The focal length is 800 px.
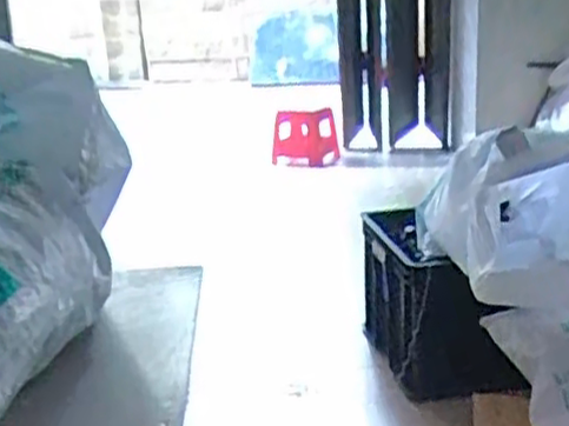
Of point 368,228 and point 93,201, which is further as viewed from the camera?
point 368,228

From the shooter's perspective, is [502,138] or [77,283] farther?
[502,138]

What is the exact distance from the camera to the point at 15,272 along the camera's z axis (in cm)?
65.0

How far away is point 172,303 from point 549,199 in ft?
4.02

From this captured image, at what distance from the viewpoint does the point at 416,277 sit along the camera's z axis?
182.3 cm

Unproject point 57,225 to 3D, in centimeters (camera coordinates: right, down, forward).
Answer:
(-20.6, 1.1, 72.5)

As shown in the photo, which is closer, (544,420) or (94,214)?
(94,214)

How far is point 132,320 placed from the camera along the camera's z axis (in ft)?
2.75

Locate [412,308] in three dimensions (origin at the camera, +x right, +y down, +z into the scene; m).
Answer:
(0.293, 0.219, 1.828)

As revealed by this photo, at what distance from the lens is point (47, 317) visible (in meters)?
0.65

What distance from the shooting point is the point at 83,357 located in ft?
2.44

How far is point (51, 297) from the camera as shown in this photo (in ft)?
2.19

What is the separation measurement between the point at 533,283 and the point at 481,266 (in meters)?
0.13

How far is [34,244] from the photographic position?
686mm

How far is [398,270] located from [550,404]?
0.49 metres

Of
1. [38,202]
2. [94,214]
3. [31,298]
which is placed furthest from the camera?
[94,214]

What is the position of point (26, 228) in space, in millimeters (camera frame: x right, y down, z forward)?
(-222, 14, 691)

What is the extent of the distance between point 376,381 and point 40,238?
1.44 m

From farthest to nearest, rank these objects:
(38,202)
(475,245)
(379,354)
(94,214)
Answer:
(379,354) → (475,245) → (94,214) → (38,202)

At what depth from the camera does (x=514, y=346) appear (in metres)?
1.55

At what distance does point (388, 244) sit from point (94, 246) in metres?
1.22

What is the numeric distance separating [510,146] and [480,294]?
10.77 inches

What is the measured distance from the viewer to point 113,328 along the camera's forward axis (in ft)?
2.69
